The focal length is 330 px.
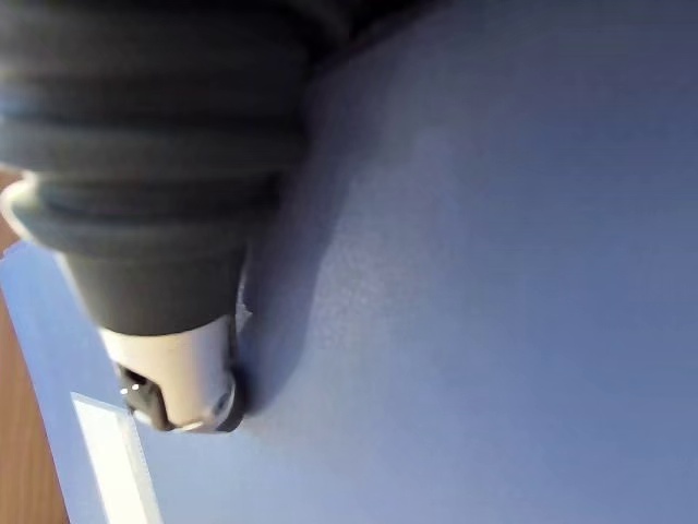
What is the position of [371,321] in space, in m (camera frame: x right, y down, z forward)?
(0.010, 0.015, 0.106)

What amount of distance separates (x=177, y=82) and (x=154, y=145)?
1.6 centimetres

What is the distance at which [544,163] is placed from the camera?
0.090 metres

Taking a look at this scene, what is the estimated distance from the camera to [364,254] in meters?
0.102

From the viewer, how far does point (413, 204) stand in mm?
92

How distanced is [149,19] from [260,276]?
73mm

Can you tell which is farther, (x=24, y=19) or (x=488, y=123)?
(x=488, y=123)

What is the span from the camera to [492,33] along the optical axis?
9.8 centimetres

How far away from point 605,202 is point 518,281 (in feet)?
0.109

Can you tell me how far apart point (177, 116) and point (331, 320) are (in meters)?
0.075

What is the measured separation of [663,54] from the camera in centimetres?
7.8

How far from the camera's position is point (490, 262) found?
0.303ft

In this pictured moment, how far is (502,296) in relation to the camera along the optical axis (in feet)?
0.298

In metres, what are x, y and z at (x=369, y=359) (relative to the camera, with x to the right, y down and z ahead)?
(0.010, 0.028, 0.107)

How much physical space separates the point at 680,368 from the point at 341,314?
0.297 feet

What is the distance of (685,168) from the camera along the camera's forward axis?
0.075 m

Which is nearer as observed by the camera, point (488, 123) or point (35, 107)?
point (35, 107)

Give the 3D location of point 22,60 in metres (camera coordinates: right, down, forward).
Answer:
(-0.065, -0.044, 0.065)

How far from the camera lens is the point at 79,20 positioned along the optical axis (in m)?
0.067

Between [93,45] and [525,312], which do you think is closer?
[93,45]
